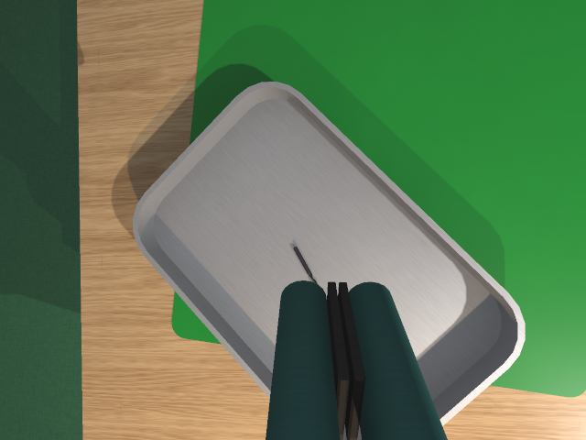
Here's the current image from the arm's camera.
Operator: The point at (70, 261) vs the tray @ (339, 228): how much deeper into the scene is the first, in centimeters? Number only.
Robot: 78.4
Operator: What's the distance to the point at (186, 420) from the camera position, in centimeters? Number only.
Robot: 26.4
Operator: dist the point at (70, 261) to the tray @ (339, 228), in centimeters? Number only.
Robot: 109.4
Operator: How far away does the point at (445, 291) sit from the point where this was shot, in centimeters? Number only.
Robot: 23.6
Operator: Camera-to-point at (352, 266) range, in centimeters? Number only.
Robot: 24.6
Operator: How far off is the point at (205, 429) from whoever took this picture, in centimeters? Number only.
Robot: 26.2
